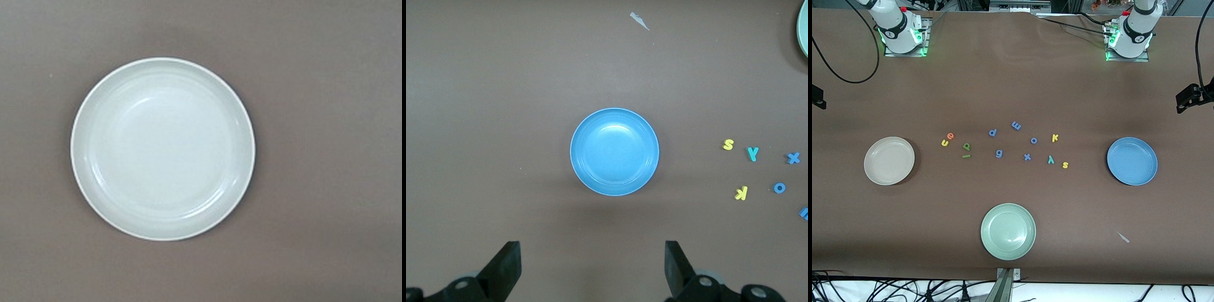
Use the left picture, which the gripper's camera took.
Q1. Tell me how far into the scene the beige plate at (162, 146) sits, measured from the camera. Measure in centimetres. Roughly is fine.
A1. Roughly 57 cm.

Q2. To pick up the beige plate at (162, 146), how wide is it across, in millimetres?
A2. About 201 mm.

